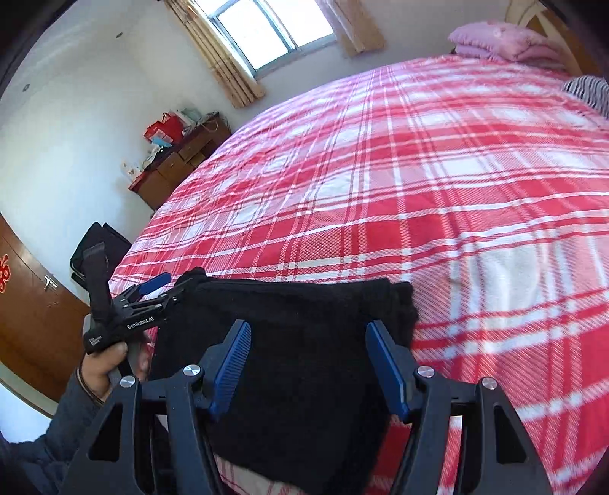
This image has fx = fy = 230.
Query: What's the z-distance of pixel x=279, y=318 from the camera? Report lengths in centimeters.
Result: 17.0 centimeters
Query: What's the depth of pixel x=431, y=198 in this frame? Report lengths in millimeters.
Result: 196 millimeters
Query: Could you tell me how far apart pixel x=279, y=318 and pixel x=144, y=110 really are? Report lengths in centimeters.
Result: 309.6 centimeters
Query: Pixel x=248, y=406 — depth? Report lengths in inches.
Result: 5.6 inches
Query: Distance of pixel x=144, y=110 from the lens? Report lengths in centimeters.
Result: 181.0 centimeters
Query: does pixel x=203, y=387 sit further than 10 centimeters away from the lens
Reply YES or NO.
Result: NO
